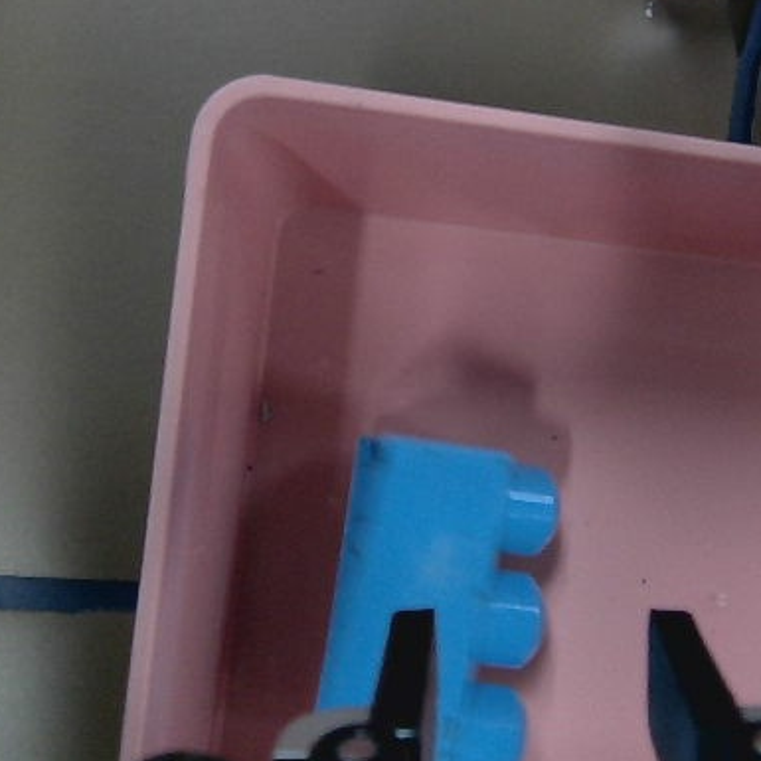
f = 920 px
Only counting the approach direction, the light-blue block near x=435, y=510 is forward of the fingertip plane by 87 mm.
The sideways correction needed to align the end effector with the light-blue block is 26 mm left.
